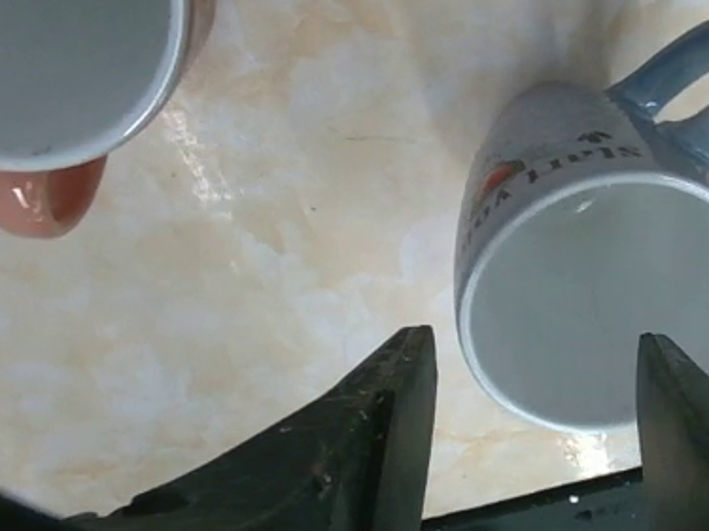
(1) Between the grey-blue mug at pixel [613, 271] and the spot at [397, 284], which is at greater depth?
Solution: Farther: the spot at [397, 284]
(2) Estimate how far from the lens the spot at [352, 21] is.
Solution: Maybe 22.9 cm.
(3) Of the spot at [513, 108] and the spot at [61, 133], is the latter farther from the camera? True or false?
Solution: false
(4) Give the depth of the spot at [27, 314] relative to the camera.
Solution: It's about 28.8 cm away.
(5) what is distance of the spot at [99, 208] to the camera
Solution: Maybe 26.6 cm.
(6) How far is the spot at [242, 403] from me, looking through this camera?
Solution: The camera is 30.4 cm from the spot at [242, 403].
